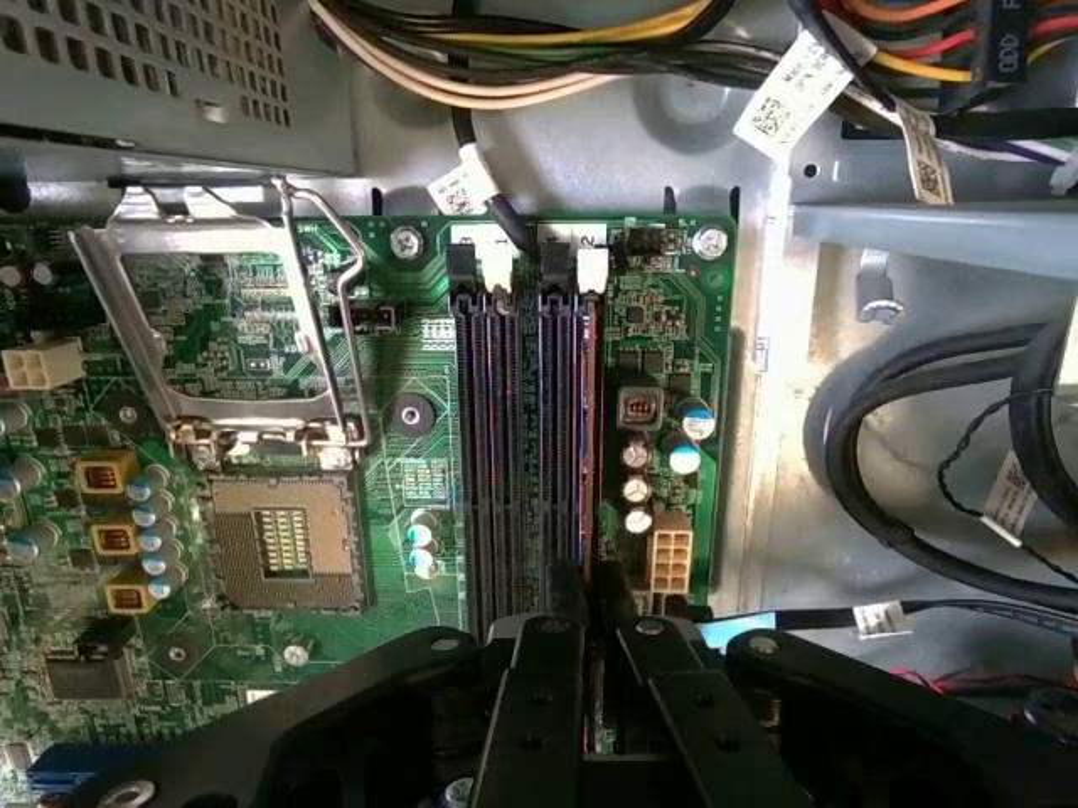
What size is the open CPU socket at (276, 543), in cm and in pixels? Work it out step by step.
True size ~ 3.9 cm
Endpoints: (212, 545), (355, 542)
Size in the image = sqrt((355 - 212)**2 + (545 - 542)**2) = 143 px
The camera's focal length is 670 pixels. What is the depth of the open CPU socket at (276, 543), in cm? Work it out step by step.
Distance = focal length * true size / size in the image = 670 * 3.9 / 143 = 18.3 cm
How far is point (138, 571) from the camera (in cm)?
18.3
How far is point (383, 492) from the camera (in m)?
0.18
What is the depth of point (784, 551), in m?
0.20
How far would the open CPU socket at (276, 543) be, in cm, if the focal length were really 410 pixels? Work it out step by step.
Distance = focal length * true size / size in the image = 410 * 3.9 / 143 = 11.2 cm
